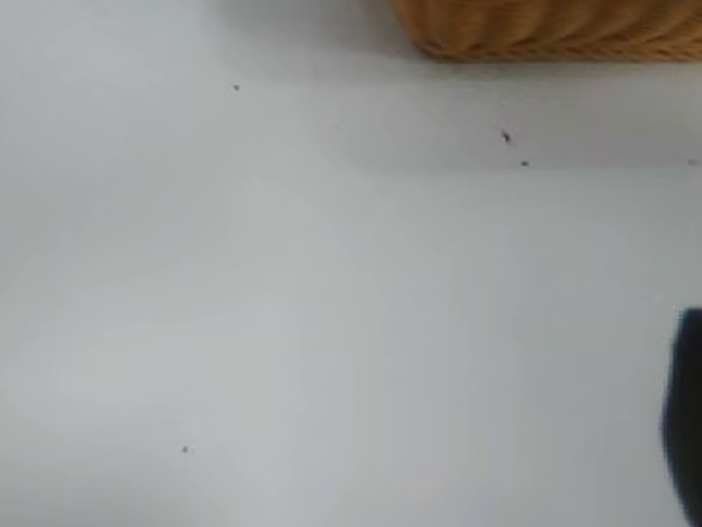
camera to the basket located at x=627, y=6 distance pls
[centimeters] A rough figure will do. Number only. 35
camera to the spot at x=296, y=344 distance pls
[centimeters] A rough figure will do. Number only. 32
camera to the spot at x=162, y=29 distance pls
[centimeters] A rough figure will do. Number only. 39
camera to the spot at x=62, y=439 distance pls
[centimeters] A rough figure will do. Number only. 30
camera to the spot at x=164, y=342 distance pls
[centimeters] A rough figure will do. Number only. 32
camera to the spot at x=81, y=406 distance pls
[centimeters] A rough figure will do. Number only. 31
